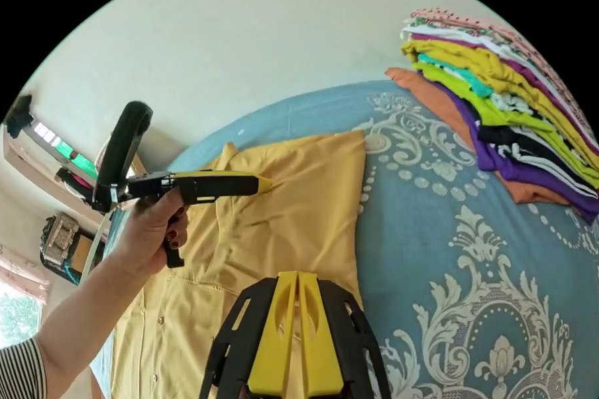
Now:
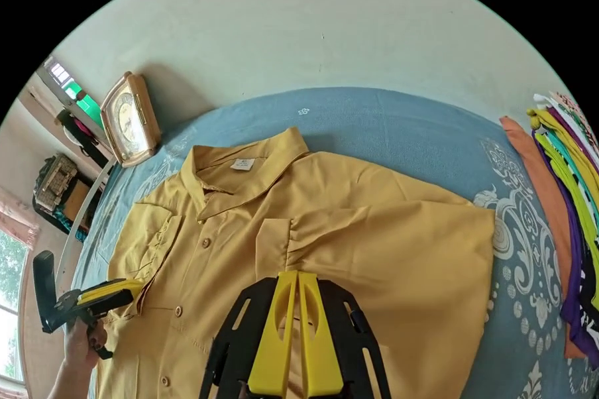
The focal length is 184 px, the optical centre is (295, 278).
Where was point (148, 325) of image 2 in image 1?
[151, 291]
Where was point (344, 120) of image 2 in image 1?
[264, 127]
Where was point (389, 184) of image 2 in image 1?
[283, 149]
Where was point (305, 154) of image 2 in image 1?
[236, 154]
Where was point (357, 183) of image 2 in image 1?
[265, 156]
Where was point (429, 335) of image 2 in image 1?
[313, 208]
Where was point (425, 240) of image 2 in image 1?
[305, 165]
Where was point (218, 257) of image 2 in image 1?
[193, 227]
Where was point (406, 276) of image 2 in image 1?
[293, 186]
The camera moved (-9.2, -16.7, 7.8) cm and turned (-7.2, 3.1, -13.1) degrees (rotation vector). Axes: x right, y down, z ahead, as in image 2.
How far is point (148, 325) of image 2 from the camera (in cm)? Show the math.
Match in image 1: (151, 291)
Lens distortion: too large to triangulate
Estimated depth ≈ 24.7 cm
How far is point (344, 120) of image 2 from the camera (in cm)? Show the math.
Match in image 1: (264, 127)
Lens distortion: too large to triangulate
Estimated depth ≈ 25.4 cm
